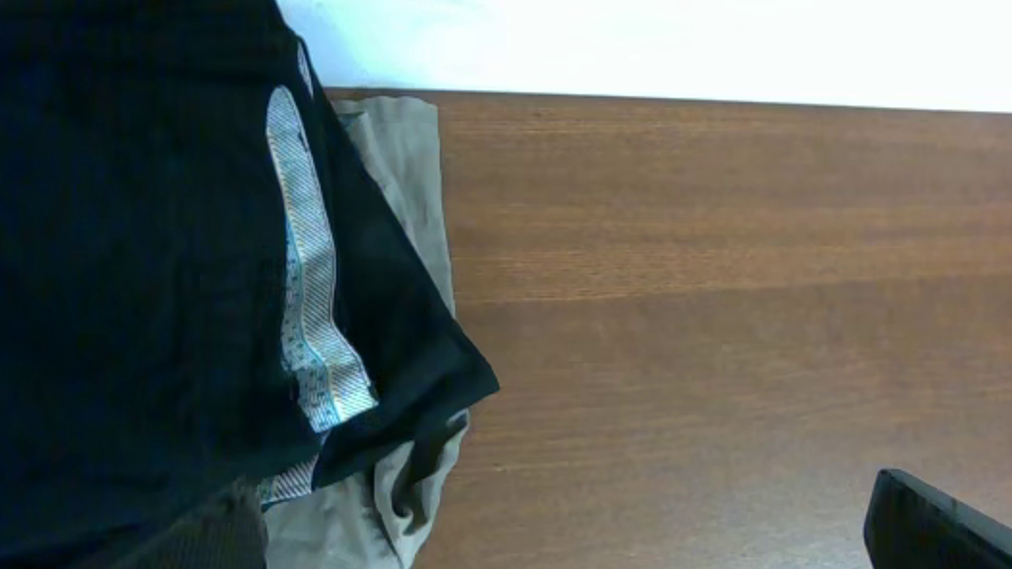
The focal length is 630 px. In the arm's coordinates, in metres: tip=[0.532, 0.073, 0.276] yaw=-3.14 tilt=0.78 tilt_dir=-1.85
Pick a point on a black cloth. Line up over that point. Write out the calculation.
Black cloth: pixel (127, 406)
Going straight down, the gripper lands at: (441, 478)
Offset right in the picture ≈ -0.144 m
Offset up in the picture ≈ 0.029 m
Picture right, in the arm's axes = (cos(yaw), sin(yaw)) = (cos(-3.14), sin(-3.14)) = (-1.000, -0.002)
Picture up, in the arm's axes = (-sin(yaw), cos(yaw)) = (0.002, -1.000)
Move = offset right · picture right + offset up · picture up = -0.144 · (-1.000, -0.002) + 0.029 · (0.002, -1.000) = (0.144, -0.029) m
Goal = tip + move = (0.532, 0.073) + (0.144, -0.029) = (0.676, 0.044) m
Distance to move = √(0.144² + (-0.029)²) = 0.147 m
Lined up to begin with (within 0.02 m)? 0.147 ≥ 0.02, so no
